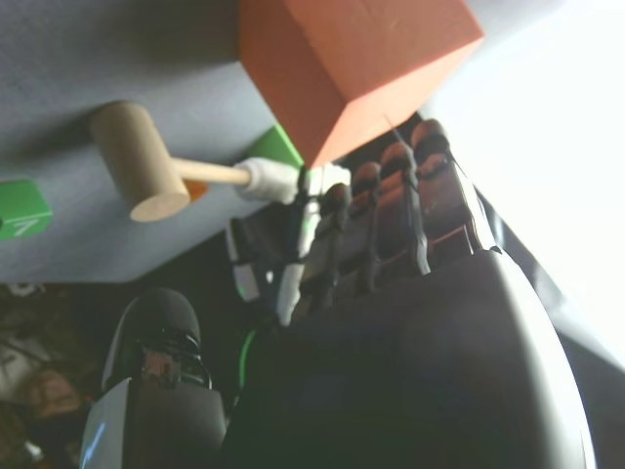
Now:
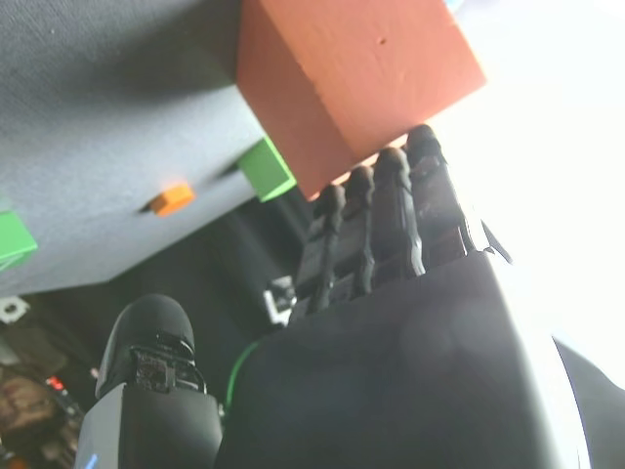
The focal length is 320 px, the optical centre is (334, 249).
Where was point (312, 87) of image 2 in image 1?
[302, 33]
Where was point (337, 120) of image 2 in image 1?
[326, 64]
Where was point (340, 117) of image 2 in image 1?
[329, 61]
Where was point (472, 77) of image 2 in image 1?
[467, 29]
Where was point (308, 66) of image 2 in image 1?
[297, 14]
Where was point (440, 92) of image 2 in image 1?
[434, 41]
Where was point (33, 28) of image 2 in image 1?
out of view
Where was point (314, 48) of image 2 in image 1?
out of view
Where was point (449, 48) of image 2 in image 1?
[442, 0]
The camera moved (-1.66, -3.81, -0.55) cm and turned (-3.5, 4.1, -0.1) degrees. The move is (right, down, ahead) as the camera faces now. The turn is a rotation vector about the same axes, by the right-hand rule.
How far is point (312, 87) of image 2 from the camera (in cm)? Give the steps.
In image 1: (302, 33)
Lens distortion: small
With the camera's turn undone = (302, 33) rotated by (3.5, -4.1, 0.1) degrees = (277, 1)
Disparity in y = 1 - 87 = -86 px
Pixels from centre = 1 - 249 = -248 px
Depth = (focal length * move down - pixels from centre * move ahead) / disparity = (320 * (-3.81) - (-248) * (-0.55)) / (-86) = (-1219.2 - 136.4) / (-86) = -1355.6 / (-86) = 15.8 cm
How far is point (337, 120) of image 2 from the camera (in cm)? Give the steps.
In image 1: (326, 64)
Lens distortion: small
With the camera's turn undone = (326, 64) rotated by (3.5, -4.1, 0.1) degrees = (303, 36)
Disparity in y = 36 - 120 = -84 px
Pixels from centre = 36 - 249 = -213 px
Depth = (focal length * move down - pixels from centre * move ahead) / disparity = (320 * (-3.81) - (-213) * (-0.55)) / (-84) = (-1219.2 - 117.15) / (-84) = -1336.35 / (-84) = 15.9 cm
